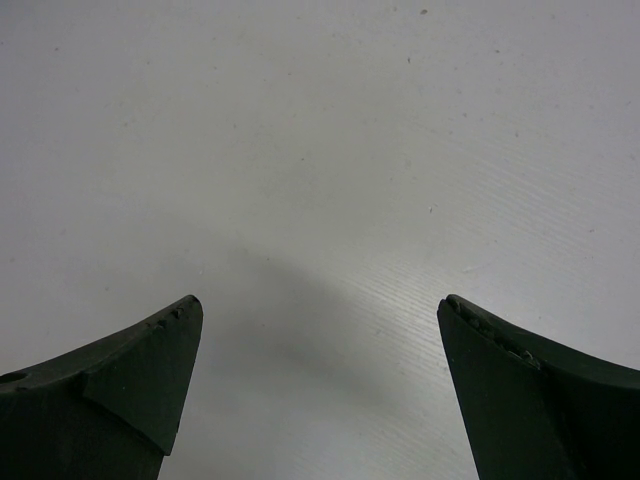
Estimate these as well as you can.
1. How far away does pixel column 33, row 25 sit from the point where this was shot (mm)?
354
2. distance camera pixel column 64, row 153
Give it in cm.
33.2
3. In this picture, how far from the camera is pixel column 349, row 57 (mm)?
330
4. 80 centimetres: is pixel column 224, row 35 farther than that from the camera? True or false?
false
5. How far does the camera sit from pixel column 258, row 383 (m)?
0.292
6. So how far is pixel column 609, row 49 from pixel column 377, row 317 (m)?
0.288
